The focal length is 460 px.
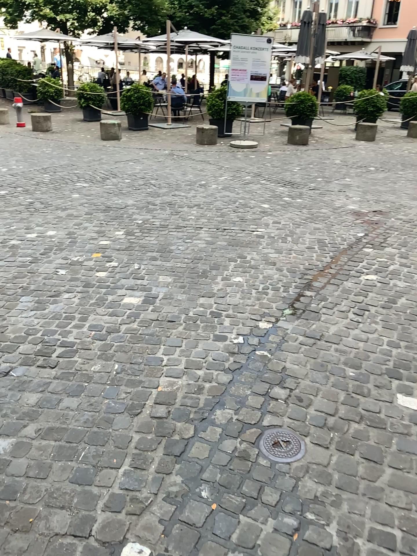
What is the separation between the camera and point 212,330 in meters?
2.96

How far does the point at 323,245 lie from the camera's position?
14.7 feet

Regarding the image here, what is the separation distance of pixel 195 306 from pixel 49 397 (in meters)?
1.26

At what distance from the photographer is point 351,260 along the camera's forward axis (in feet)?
13.6

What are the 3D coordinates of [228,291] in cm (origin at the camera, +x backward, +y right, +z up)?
(-352, 16, -15)

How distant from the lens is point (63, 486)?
1778 mm

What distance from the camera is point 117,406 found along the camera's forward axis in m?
2.24

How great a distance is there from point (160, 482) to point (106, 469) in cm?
23

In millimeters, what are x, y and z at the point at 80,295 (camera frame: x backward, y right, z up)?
(-3396, -935, -172)

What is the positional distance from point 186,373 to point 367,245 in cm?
269

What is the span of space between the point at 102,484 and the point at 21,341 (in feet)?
4.29

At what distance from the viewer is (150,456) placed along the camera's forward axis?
1942mm

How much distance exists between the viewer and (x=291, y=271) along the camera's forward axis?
392 cm

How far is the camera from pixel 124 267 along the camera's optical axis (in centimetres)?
392

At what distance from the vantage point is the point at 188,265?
3992mm

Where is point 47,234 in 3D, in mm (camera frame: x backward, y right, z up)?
(-4684, -1620, 378)

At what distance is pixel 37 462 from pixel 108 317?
1294 millimetres
